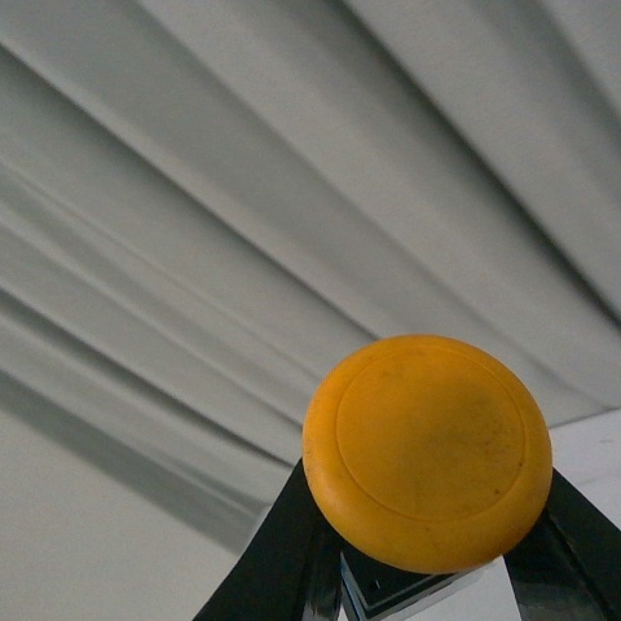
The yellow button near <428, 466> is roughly 3.5 cm across.
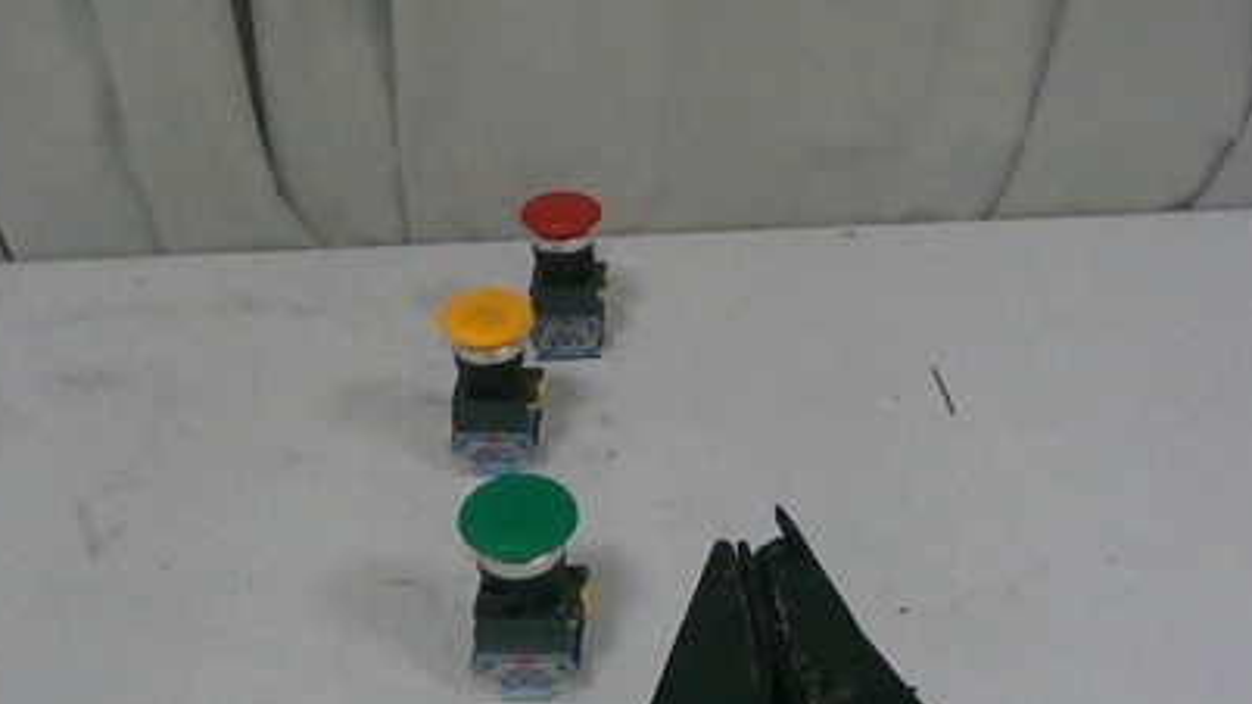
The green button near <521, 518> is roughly 3.7 cm across.
